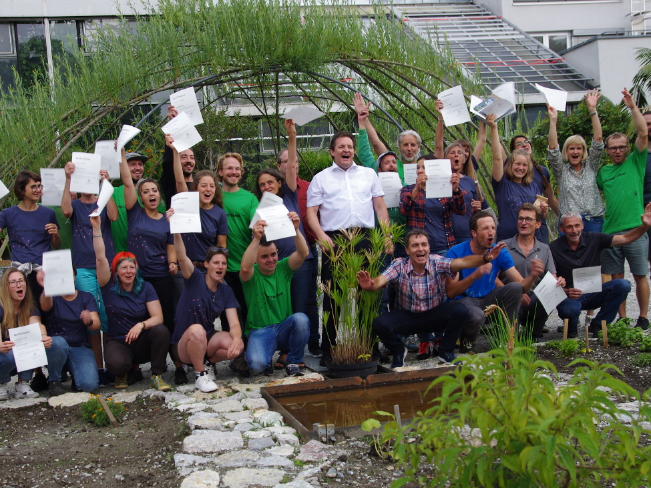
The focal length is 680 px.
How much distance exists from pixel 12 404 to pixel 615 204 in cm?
553

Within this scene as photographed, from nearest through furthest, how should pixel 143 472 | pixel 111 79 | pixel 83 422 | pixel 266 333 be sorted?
1. pixel 143 472
2. pixel 83 422
3. pixel 266 333
4. pixel 111 79

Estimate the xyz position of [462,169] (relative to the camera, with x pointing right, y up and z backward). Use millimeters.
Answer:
(1363, 745, -6843)

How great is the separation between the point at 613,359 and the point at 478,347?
1.19 m

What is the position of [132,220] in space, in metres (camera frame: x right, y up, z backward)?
(-1.63, 0.20, -5.74)

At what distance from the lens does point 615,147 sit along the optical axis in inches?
259

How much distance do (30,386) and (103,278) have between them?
3.47ft

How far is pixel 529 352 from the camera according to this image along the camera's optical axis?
15.0ft

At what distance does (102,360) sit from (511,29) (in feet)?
72.5

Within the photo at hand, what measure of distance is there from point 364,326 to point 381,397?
79cm

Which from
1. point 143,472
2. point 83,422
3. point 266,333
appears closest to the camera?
point 143,472

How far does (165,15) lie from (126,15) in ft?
32.4

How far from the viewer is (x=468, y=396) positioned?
229 centimetres

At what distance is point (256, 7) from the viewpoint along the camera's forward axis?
6928mm

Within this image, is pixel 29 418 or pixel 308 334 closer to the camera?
pixel 29 418

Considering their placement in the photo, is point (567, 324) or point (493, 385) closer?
point (493, 385)

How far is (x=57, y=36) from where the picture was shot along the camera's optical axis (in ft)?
54.9

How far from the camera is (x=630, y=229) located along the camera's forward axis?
6.49 meters

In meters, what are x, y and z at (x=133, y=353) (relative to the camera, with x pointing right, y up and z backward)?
(-1.55, -0.88, -5.48)

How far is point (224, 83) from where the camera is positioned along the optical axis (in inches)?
364

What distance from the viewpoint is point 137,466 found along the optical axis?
3.70 m

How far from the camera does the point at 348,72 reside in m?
9.50
